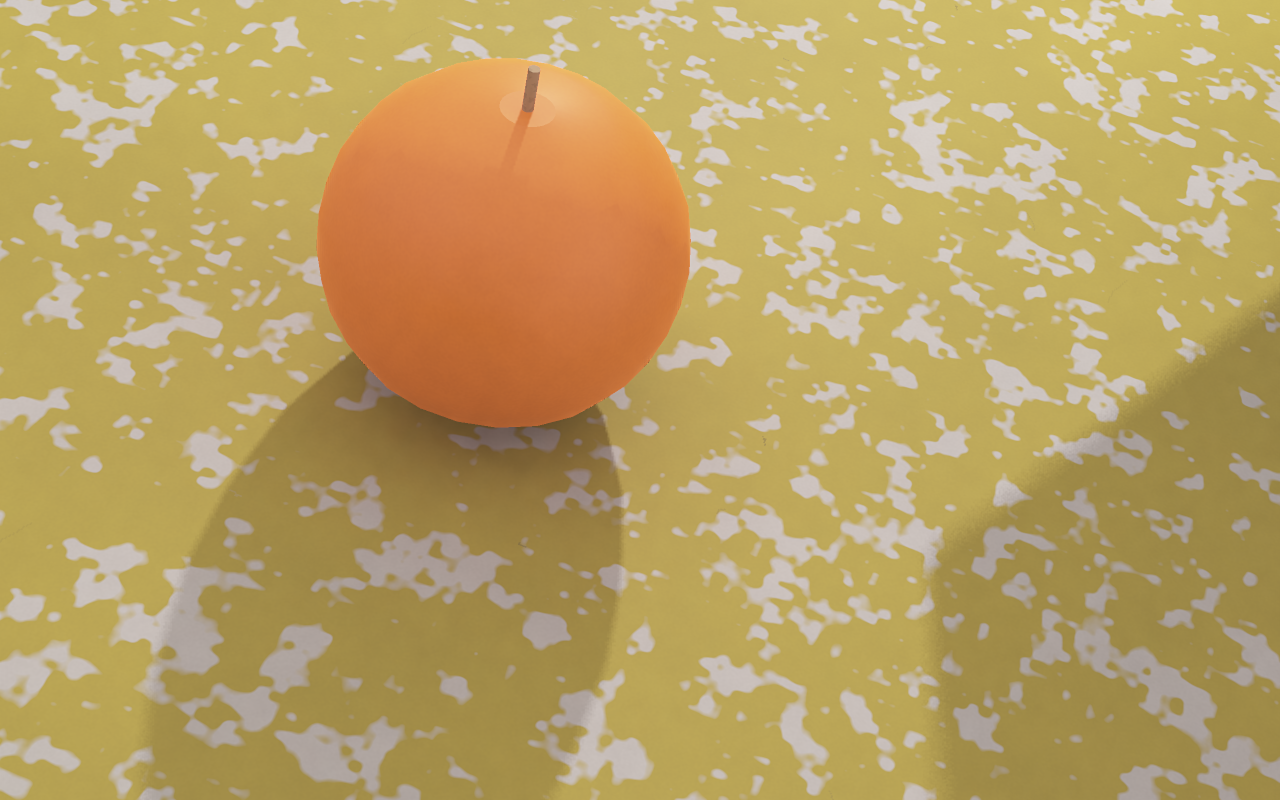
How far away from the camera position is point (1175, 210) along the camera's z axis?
541 mm

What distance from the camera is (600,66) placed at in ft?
1.775

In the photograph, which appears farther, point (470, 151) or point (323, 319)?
point (323, 319)

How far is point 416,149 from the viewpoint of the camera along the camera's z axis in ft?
1.300

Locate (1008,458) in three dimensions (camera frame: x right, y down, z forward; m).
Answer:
(0.087, 0.014, 0.463)

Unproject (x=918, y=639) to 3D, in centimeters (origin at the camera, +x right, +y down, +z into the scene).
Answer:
(6.0, 5.1, 42.1)

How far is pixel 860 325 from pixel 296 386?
0.461ft

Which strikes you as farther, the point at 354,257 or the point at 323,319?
the point at 323,319

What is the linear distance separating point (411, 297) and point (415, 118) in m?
0.038

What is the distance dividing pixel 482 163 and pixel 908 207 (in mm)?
166

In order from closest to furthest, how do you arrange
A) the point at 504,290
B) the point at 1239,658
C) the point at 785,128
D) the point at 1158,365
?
the point at 504,290 < the point at 1239,658 < the point at 1158,365 < the point at 785,128

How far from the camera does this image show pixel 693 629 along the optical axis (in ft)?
1.351

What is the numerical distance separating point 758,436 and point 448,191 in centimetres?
10.4

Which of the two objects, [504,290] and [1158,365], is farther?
[1158,365]

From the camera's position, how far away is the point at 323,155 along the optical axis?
49.5 cm

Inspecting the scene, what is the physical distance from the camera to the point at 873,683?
0.410 m

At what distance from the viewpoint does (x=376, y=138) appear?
40.4cm

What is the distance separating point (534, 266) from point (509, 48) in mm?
166

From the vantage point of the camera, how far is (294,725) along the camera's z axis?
0.379 meters

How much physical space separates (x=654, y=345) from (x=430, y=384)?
0.049 meters

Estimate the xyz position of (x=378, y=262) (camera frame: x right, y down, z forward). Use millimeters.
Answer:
(-53, -28, 396)

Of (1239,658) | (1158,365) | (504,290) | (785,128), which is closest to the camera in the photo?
(504,290)

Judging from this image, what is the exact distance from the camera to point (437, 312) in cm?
39.4
